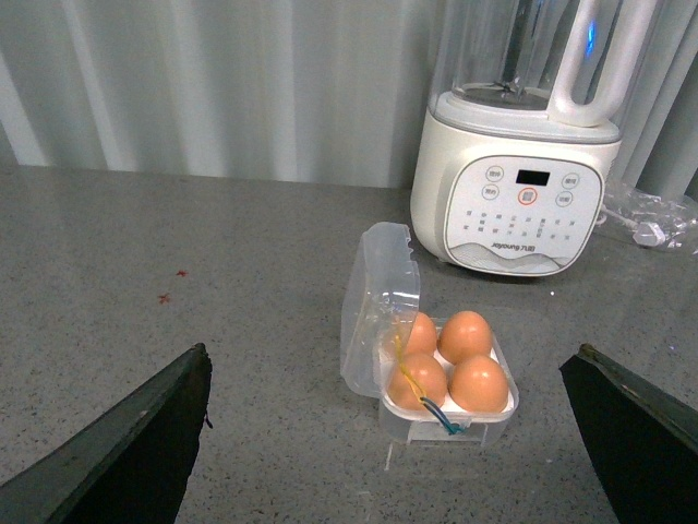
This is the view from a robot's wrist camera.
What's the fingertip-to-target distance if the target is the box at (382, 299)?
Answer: Measured from the fingertips, the box is 161mm away.
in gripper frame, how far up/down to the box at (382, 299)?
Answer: Shift 78mm down.
